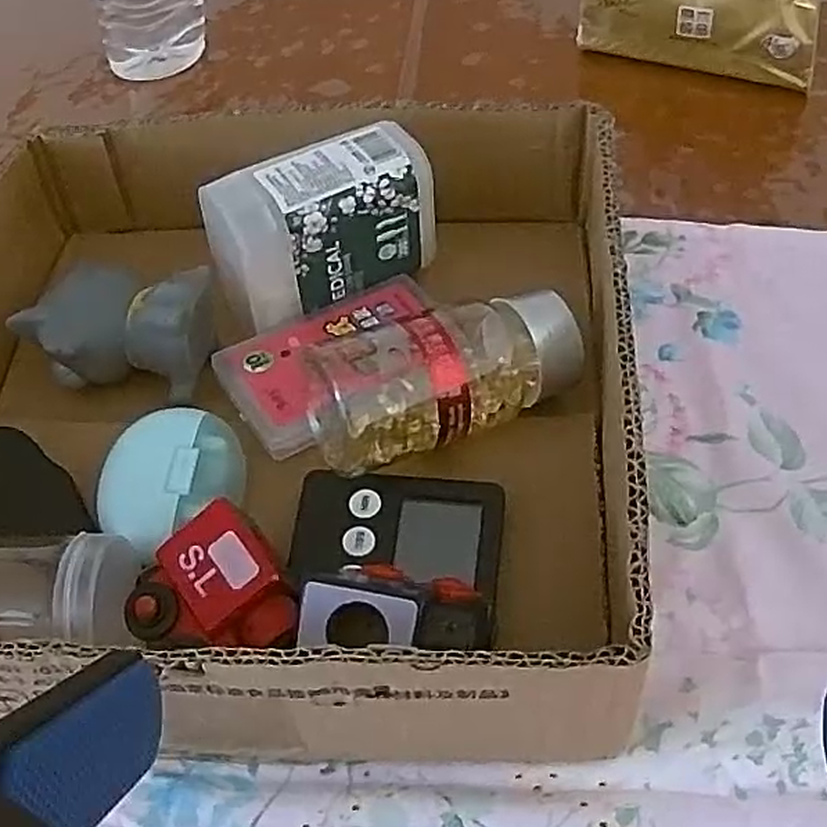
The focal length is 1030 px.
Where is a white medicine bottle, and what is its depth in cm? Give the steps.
Position in the image: (324, 218)
Opposite edges: (296, 148), (352, 296)
Span in the image = √((352 − 296)² + (296 − 148)²) = 158 px
Actual span ≈ 6.1 cm
Distance from the camera = focal length × actual span / span in the image = 1030 × 6.1 / 158 = 39.8 cm
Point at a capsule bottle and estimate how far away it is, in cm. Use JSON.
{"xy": [448, 380], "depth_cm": 32.5}
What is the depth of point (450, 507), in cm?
33.7
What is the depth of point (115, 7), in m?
0.507
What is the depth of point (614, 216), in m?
0.355
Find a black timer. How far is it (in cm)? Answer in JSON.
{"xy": [399, 529], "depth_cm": 33.2}
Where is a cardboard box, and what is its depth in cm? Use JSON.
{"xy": [268, 691], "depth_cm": 26.0}
